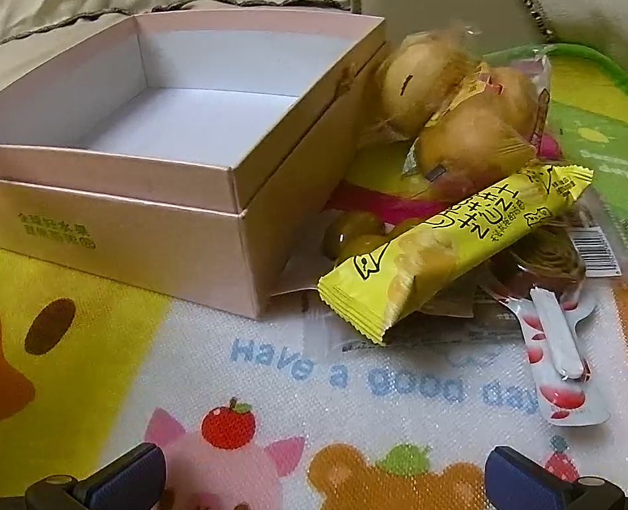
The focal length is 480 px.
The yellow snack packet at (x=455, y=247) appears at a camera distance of 6.3 inches.
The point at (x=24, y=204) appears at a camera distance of 7.6 inches.
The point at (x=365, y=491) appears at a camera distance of 5.4 inches.
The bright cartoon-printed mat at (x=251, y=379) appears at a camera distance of 6.7 inches.
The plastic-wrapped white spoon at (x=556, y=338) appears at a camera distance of 6.1 inches.
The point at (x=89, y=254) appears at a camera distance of 7.9 inches.
